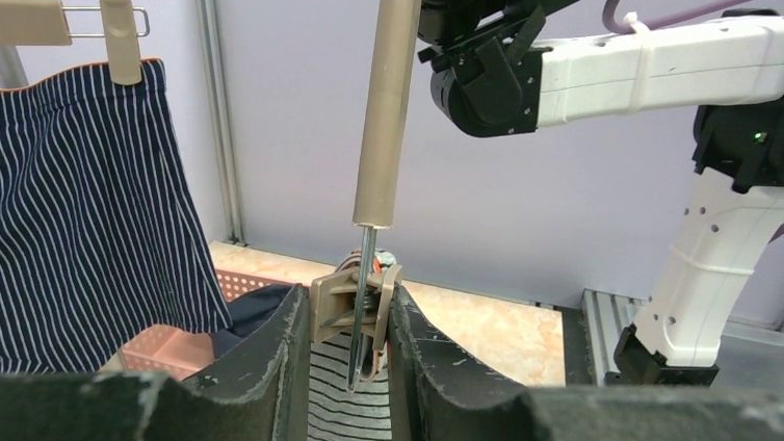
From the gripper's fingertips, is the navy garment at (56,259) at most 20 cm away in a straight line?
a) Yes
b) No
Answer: b)
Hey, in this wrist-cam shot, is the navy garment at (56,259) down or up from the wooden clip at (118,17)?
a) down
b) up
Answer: a)
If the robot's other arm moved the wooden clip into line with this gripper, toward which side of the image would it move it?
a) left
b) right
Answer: b)
